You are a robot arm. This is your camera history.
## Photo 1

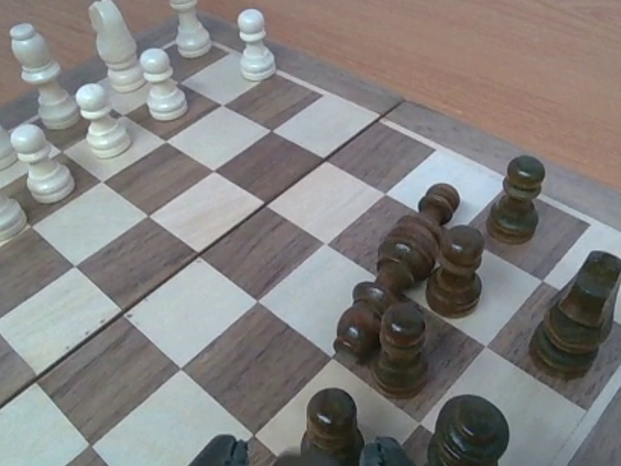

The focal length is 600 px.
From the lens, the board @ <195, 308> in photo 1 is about 7.1 inches away.
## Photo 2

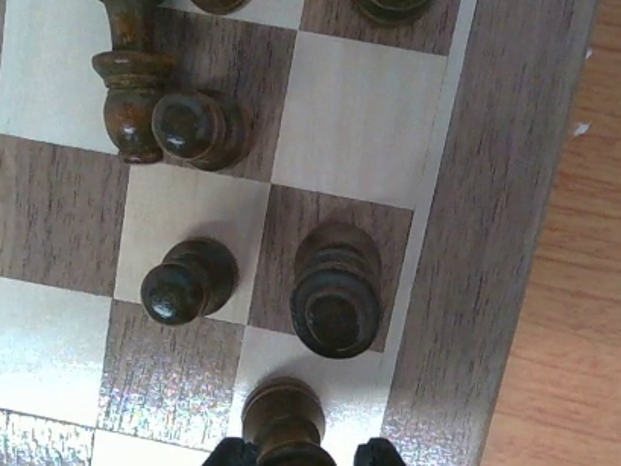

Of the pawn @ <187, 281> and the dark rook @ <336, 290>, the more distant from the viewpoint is the pawn.
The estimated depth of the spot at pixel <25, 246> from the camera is 5.0 inches.
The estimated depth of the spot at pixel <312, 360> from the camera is 5.0 inches.
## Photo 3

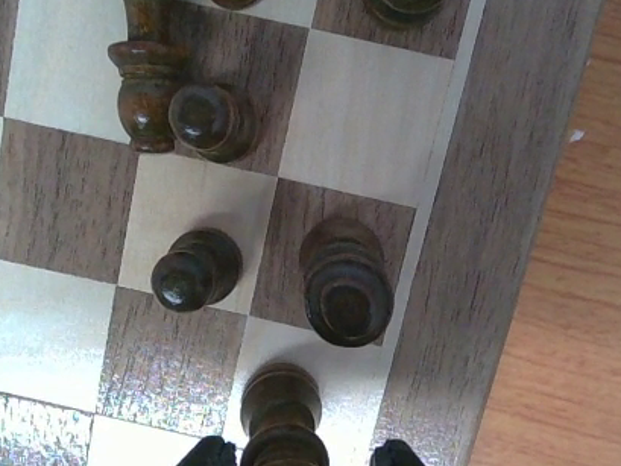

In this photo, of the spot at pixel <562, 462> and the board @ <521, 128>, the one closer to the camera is the board @ <521, 128>.
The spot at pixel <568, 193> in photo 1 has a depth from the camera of 8.0 inches.
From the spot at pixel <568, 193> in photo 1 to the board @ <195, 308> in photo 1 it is 5.1 inches.
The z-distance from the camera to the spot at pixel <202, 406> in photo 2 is 5.1 inches.
